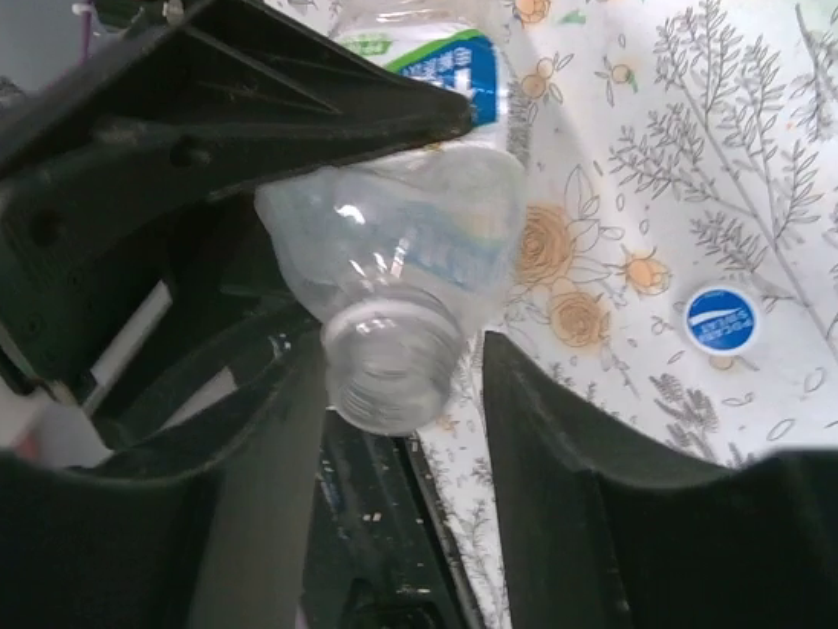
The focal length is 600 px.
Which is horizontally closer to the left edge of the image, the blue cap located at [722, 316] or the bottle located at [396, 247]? the bottle
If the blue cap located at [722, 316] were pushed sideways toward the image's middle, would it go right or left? left
